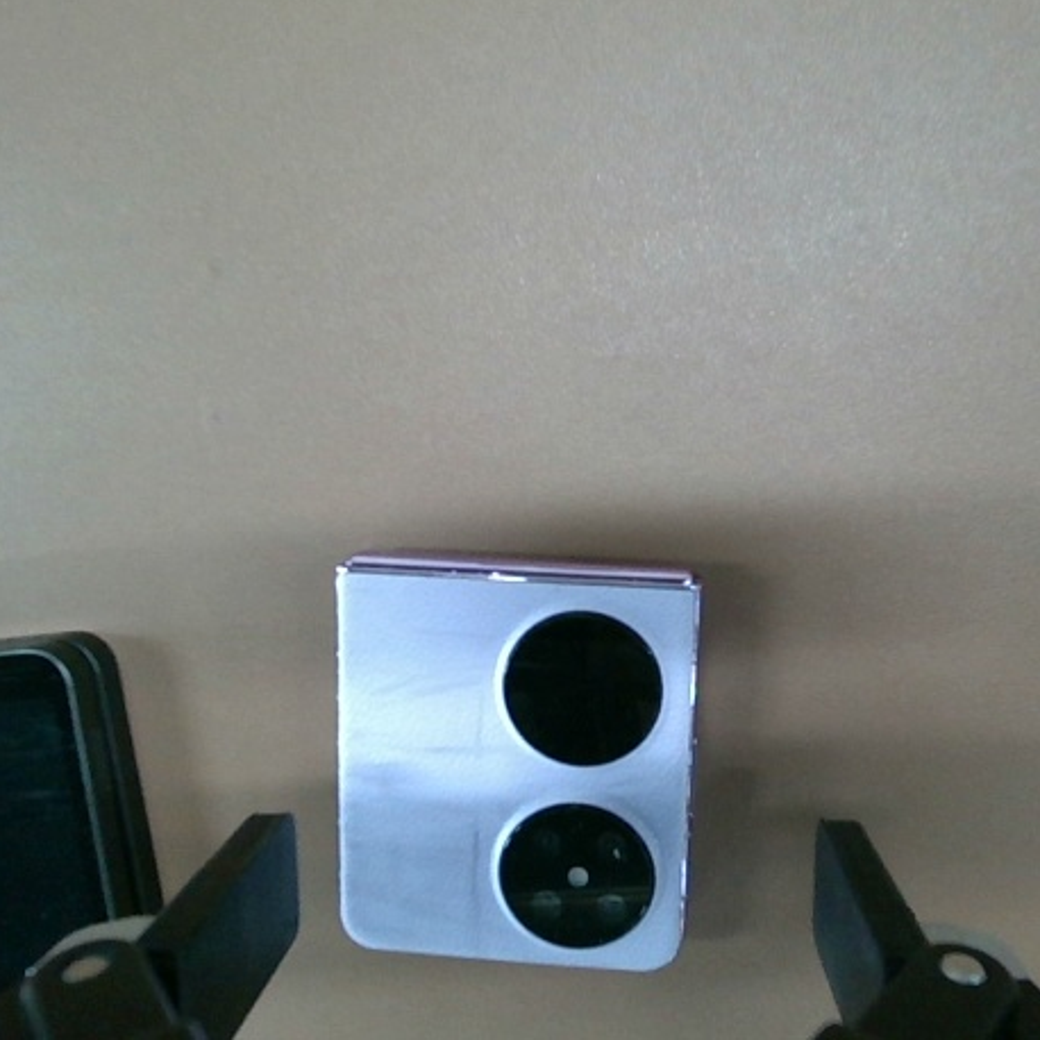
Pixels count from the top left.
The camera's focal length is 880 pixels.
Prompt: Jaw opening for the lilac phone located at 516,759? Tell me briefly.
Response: 7.3 centimeters

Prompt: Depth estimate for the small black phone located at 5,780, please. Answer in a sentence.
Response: Its depth is about 19.2 centimeters.

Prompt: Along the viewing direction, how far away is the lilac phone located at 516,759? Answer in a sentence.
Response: That's 18.0 centimeters.

